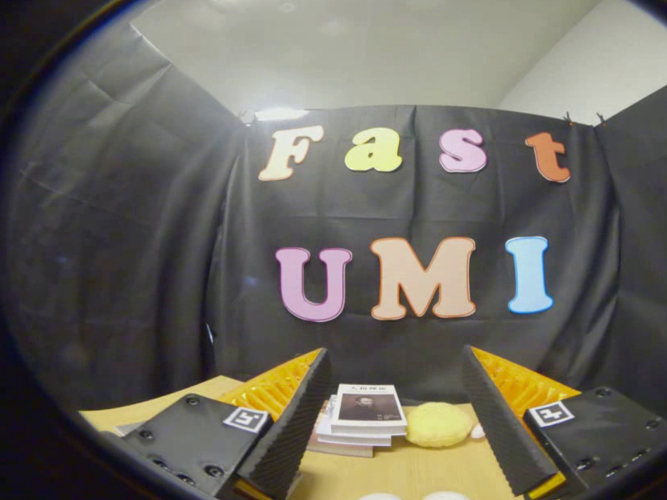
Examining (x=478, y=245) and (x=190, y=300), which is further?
(x=190, y=300)

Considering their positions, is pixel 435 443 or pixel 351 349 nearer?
pixel 435 443

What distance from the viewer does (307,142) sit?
1.236 m

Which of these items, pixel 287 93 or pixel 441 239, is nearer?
pixel 441 239

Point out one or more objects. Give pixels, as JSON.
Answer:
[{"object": "square black-and-white marker tag", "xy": [245, 418]}, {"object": "wooden table", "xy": [394, 473]}, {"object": "matching tag", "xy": [550, 414]}]

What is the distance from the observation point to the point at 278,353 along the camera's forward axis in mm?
1000

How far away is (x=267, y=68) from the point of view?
6.073 feet

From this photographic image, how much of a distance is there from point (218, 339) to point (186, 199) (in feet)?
2.363

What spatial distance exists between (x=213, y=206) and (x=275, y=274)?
1.702 feet

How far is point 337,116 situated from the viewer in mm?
1237

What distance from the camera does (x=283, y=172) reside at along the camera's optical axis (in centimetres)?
121.9

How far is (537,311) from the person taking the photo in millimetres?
716

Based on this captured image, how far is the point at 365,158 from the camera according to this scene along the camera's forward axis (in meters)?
1.097

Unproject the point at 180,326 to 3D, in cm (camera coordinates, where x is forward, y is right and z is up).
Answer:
(94.8, -68.0, -35.7)

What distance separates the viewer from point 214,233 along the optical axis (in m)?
1.193

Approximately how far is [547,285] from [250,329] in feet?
3.946

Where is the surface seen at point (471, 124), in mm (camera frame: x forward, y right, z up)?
(987, 609, 694)

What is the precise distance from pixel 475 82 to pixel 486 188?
2.127 meters
